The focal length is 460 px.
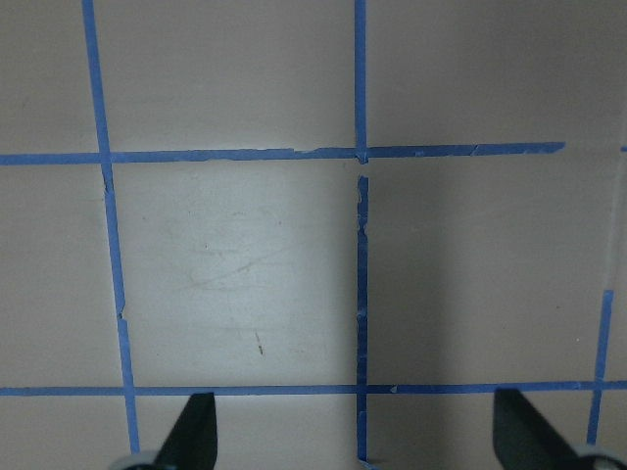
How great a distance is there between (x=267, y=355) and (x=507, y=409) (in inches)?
14.35

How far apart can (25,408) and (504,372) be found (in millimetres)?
500

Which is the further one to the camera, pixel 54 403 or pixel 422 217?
pixel 54 403

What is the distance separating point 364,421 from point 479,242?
22.0cm

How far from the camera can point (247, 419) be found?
480 millimetres

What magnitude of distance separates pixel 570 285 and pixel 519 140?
0.152 metres

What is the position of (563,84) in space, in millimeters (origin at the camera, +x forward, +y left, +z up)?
(407, -216, 134)

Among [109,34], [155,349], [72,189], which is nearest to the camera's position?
[109,34]

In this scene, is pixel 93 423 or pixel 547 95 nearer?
pixel 547 95

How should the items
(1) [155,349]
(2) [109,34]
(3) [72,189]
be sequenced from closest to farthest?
(2) [109,34] → (3) [72,189] → (1) [155,349]

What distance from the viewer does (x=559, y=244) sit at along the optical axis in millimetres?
438

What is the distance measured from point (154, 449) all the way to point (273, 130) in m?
0.360

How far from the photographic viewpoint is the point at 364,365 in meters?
0.467

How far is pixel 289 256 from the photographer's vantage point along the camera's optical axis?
444 mm

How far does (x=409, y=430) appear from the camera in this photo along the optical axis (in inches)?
18.94

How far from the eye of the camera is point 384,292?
1.478ft

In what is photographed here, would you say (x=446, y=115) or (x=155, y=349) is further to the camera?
(x=155, y=349)

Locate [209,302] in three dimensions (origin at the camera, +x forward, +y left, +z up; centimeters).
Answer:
(45.5, 11.2, -6.7)

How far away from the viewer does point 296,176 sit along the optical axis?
1.403ft

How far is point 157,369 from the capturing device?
471mm

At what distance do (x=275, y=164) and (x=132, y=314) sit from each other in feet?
0.685

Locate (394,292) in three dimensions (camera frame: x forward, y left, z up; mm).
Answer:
(450, -71, -57)

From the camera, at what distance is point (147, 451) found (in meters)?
0.488
